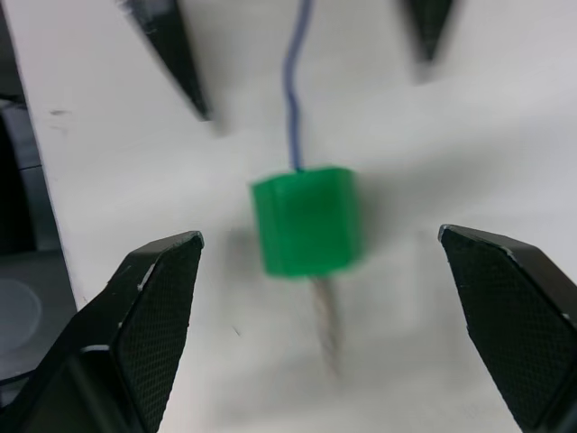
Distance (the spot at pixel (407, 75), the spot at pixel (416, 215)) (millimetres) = 49
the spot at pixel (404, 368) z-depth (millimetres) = 114
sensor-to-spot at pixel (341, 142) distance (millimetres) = 121
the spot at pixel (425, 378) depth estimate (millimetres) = 111
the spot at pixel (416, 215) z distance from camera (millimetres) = 120
